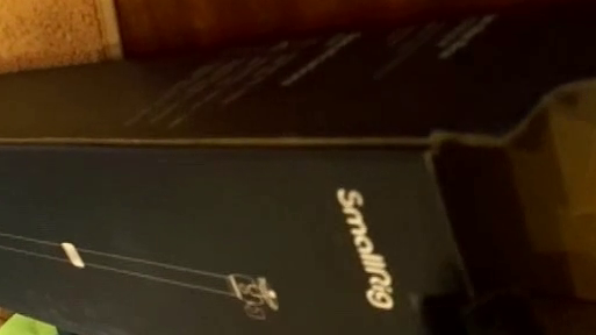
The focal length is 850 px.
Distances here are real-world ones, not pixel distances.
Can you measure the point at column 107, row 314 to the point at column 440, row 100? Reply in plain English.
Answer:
I get 16.7 cm.
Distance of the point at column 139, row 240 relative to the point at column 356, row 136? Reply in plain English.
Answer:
Around 9.9 cm, point to point.
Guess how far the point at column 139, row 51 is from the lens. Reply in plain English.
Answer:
About 33.2 cm.
